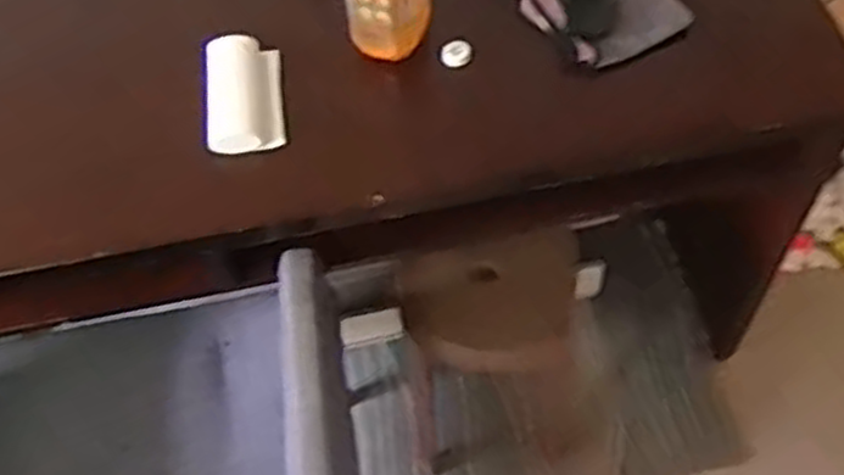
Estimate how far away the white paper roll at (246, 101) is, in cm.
108.4
